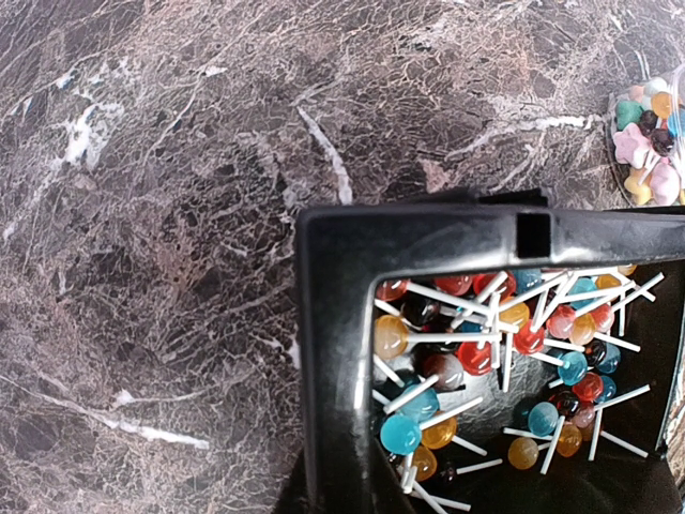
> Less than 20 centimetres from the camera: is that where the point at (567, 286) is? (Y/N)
Y
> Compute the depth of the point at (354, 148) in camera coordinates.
14.2 centimetres
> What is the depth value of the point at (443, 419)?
12.0 centimetres
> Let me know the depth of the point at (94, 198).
12.8 centimetres
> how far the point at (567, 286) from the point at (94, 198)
19.4 centimetres
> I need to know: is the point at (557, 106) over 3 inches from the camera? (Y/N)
Y
